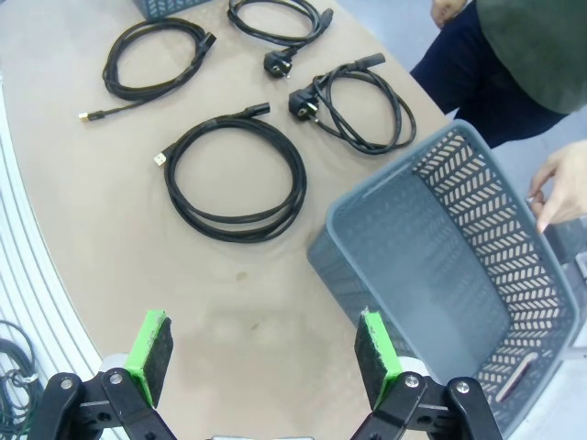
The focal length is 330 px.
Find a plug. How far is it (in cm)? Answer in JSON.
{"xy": [303, 100], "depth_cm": 40.3}
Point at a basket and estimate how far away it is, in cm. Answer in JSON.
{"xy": [433, 245], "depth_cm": 41.5}
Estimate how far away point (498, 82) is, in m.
0.614
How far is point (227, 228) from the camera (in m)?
0.377
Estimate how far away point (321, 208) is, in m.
0.405
